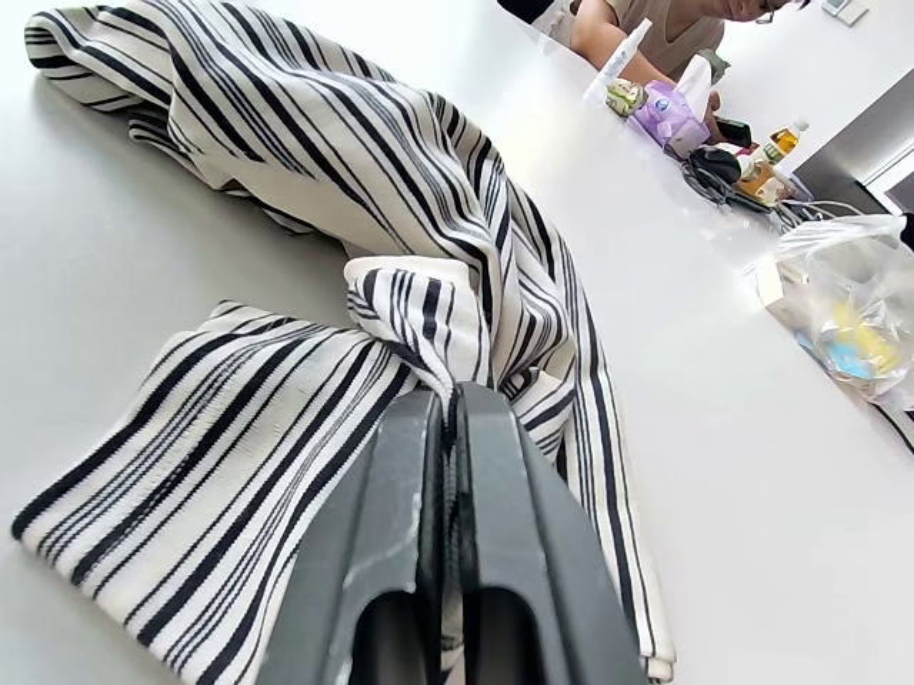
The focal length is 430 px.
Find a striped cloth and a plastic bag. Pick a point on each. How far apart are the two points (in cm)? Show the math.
Striped cloth: at (176, 527), depth ≈ 10.2 cm
Plastic bag: at (846, 270), depth ≈ 49.2 cm
Gap across the image ≈ 53.4 cm
Depth gap = 49.2 − 10.2 = 39.0 cm
Distance = √(gap across the image² + depth gap²) = √(53.4² + 39.0²) = 66.1 cm
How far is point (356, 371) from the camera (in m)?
0.121
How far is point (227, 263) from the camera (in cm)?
16.8
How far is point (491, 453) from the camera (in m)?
0.071
